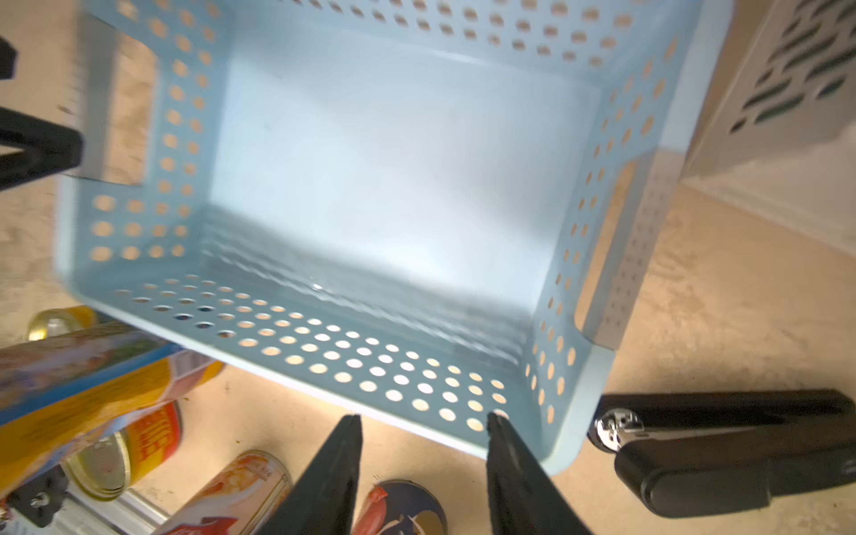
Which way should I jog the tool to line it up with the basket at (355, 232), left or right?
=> left
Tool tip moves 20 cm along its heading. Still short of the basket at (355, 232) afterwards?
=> no
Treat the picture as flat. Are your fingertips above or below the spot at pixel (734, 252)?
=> below
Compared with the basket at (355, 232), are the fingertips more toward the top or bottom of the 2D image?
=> bottom
